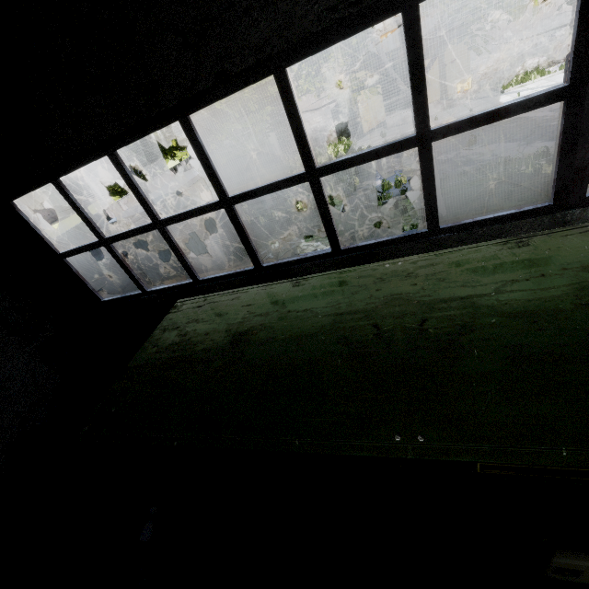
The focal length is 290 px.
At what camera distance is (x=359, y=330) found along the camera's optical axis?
2510mm

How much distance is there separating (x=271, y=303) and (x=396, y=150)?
224 cm

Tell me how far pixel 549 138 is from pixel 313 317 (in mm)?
13790

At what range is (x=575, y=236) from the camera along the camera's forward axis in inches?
97.3

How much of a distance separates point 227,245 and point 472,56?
813 inches

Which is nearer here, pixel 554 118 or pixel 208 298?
pixel 208 298

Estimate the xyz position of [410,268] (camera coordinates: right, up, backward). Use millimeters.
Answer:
(1154, 260, -2920)

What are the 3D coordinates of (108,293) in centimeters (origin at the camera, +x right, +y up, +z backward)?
(-728, 5, -1151)

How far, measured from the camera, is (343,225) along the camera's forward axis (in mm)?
11477

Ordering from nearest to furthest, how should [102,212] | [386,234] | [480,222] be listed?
[480,222] → [386,234] → [102,212]

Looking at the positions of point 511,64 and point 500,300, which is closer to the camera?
point 500,300

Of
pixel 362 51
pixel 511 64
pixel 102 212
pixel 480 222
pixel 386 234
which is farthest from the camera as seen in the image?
pixel 511 64

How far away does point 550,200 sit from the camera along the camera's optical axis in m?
3.41

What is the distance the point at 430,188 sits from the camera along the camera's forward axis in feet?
11.6

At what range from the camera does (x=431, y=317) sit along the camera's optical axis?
2340mm

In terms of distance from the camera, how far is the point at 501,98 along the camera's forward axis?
1719cm

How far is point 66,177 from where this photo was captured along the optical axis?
44.8 feet

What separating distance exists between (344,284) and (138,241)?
9.52m

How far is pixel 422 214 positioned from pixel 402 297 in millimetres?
8196

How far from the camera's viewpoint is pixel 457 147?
1362cm

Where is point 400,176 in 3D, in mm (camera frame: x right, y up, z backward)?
(4833, 5377, -13391)

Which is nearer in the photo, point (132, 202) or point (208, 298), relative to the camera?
point (208, 298)

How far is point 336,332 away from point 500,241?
1.77 metres
